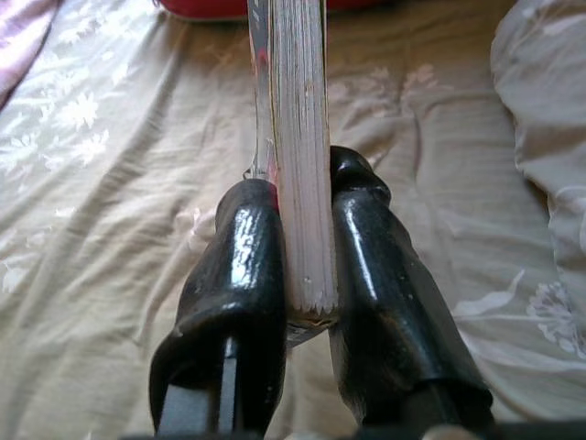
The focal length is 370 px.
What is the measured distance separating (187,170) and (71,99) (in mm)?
317

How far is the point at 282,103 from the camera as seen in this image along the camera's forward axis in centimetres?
7.4

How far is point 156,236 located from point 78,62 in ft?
1.601

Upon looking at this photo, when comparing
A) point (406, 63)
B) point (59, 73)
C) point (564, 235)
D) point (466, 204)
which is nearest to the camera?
point (564, 235)

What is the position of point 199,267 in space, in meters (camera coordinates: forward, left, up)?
(0.062, 0.015, -0.009)

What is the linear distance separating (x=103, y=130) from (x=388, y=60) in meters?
0.435

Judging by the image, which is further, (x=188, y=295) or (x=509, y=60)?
(x=509, y=60)

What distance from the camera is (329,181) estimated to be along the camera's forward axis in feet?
0.232

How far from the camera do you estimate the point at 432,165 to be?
406 millimetres

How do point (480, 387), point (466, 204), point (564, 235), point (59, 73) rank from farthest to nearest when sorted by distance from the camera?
1. point (59, 73)
2. point (466, 204)
3. point (564, 235)
4. point (480, 387)

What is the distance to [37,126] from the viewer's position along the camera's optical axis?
23.37 inches

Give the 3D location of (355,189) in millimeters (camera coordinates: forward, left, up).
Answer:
(74, -13, 6)

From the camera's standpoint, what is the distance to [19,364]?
352 mm

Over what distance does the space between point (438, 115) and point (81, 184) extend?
1.540 ft

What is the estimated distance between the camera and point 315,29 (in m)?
0.078

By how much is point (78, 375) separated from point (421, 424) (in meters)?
0.370

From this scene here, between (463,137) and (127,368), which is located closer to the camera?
(127,368)

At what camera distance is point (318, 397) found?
0.289 m

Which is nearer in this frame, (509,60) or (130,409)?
(130,409)

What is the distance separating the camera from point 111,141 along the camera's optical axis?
1.747 feet

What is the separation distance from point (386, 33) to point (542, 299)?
0.434 metres

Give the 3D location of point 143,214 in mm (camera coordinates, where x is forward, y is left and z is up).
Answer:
(433, 173, 2)

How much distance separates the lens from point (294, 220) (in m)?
0.068
